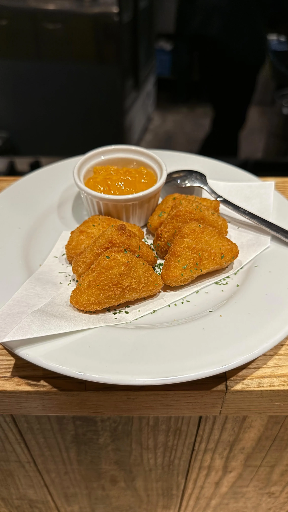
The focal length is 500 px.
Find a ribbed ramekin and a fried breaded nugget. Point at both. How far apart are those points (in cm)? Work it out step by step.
Ribbed ramekin: at (121, 203), depth ≈ 36.9 cm
Fried breaded nugget: at (115, 281), depth ≈ 31.0 cm
Offset in the image plane ≈ 5.5 cm
Depth offset = 36.9 − 31.0 = 5.9 cm
Straight-line distance = √(offset in the image plane² + depth offset²) = √(5.5² + 5.9²) = 8.1 cm
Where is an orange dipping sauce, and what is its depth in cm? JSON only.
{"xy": [120, 180], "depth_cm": 38.4}
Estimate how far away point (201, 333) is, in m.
0.288
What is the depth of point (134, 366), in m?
0.271
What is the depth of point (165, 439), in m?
0.331
